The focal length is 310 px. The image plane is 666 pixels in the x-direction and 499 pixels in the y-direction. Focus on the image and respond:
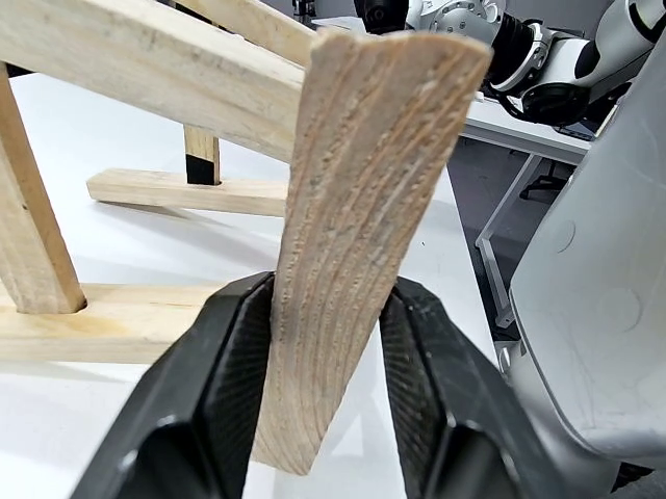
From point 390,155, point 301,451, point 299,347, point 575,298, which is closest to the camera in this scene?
point 390,155

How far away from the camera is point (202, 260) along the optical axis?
0.261 metres

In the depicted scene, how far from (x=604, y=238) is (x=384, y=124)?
6.49 inches

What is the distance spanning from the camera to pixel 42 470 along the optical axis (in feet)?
0.462

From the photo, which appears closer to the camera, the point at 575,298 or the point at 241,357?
the point at 241,357

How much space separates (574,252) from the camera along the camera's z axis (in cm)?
18.1

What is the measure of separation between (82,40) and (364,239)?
83mm

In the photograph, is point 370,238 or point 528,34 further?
point 528,34

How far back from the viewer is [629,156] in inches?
6.21

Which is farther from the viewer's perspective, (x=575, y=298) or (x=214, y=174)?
(x=214, y=174)

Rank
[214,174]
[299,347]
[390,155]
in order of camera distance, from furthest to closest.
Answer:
[214,174] > [299,347] > [390,155]

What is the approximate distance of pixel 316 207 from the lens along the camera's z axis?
7.0cm

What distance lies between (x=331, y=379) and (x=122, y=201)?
0.287 m

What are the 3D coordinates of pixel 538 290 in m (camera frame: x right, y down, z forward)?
(0.135, 0.016, 0.208)

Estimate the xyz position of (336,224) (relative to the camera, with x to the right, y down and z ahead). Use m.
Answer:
(0.001, -0.009, 0.071)

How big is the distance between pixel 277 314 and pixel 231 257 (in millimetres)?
199

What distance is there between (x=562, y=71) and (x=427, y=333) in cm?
39.7

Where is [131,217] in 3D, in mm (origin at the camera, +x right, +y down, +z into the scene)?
(-179, -43, 283)

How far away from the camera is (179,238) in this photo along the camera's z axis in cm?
27.6

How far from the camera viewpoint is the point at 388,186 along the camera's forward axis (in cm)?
6.6

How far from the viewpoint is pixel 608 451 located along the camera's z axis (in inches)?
6.09

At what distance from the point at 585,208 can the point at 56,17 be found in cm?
23.7

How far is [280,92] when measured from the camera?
8.2 cm
